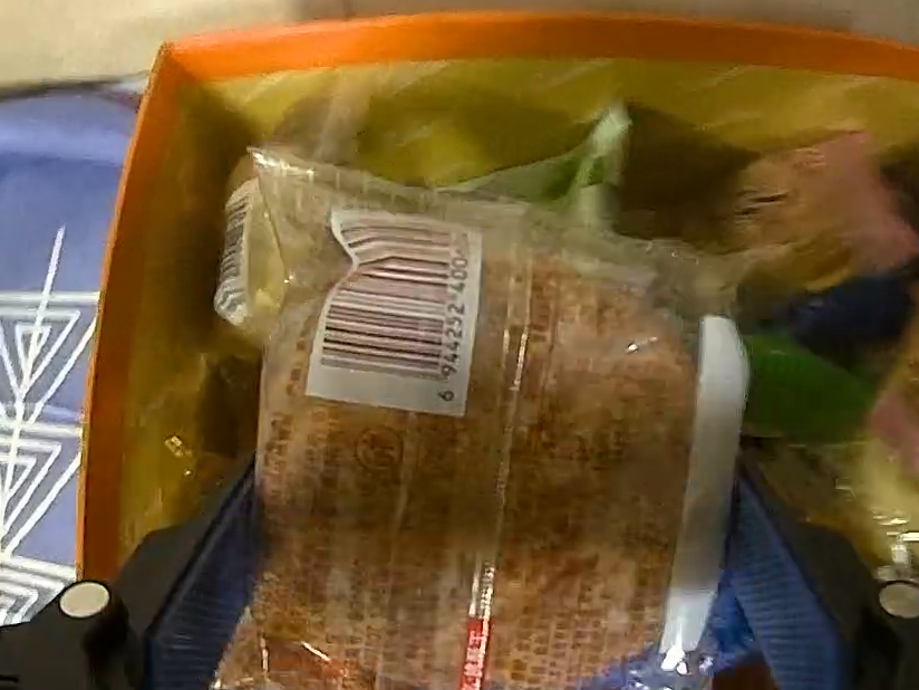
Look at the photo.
<question>Relative to where the orange box located at (481, 93) is, is the barcode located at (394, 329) closer to the lens or farther from it?</question>
<answer>closer</answer>
<question>For the orange box located at (481, 93) to reach the barcode, which vertical direction in the image does it need to move?</question>
<answer>down</answer>
<question>Is the 1 cm finger gap too small to fit the barcode? Return a boolean.</question>
<answer>True</answer>
